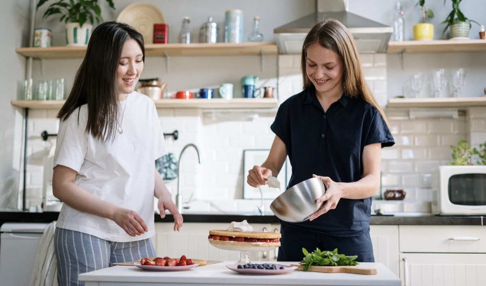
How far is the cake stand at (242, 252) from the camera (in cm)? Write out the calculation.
Endpoints: (208, 241), (280, 244)
Real span ~ 20.8 cm
Span in the image = sqrt((280 - 208)**2 + (244 - 241)**2) = 72 px
Focal length ~ 520 px
Depth = focal length * real span / span in the image = 520 * 20.8 / 72 = 150.2 cm
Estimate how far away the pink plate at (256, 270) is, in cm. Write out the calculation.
Endpoints: (227, 268), (295, 268)
Real span ~ 16.9 cm
Span in the image = 295 - 227 = 68 px
Depth = focal length * real span / span in the image = 520 * 16.9 / 68 = 129.2 cm
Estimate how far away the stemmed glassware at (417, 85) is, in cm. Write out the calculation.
Endpoints: (417, 72), (416, 97)
Real span ~ 17.8 cm
Span in the image = sqrt((417 - 416)**2 + (97 - 72)**2) = 25 px
Depth = focal length * real span / span in the image = 520 * 17.8 / 25 = 370.2 cm
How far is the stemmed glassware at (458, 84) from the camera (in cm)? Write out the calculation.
Endpoints: (458, 68), (458, 97)
Real span ~ 20.0 cm
Span in the image = 97 - 68 = 29 px
Depth = focal length * real span / span in the image = 520 * 20.0 / 29 = 358.6 cm
